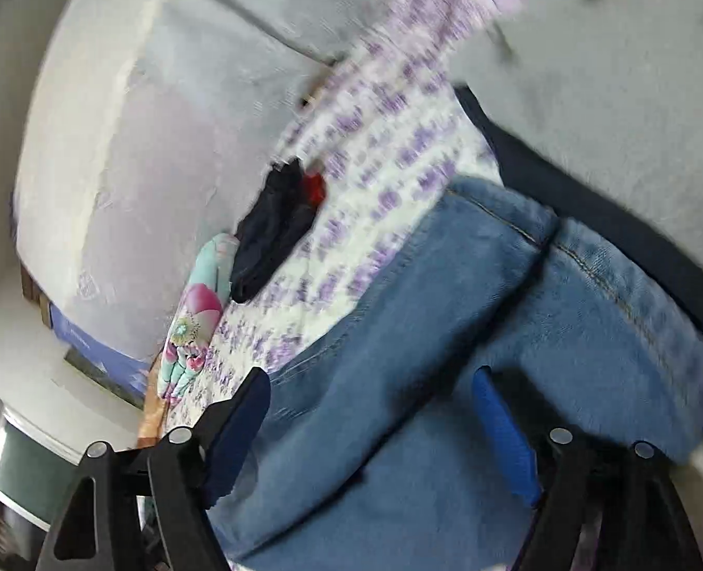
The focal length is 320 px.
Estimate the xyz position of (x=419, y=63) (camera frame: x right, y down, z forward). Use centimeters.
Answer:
(11.3, -39.1, 45.4)

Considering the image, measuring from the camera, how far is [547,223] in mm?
120

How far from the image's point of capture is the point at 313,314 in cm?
34.1

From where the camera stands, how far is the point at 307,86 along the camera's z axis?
0.650 metres

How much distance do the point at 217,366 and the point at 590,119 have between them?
69.3cm

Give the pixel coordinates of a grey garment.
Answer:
(630, 65)

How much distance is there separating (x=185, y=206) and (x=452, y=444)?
100.5 cm

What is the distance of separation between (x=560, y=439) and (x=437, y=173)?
0.249 meters

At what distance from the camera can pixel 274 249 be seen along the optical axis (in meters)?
0.543

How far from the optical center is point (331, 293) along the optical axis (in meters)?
0.328

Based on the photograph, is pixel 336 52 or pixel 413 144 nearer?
pixel 413 144

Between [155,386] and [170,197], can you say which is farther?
[155,386]

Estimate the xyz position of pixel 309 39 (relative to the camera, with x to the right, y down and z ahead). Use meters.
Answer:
(-0.105, -0.563, 0.569)

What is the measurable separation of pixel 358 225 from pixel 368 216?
0.018m

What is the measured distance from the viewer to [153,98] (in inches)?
25.83

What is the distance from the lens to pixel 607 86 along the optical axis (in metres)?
0.091

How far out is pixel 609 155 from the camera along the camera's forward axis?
0.092 m

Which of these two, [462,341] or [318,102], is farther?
[318,102]
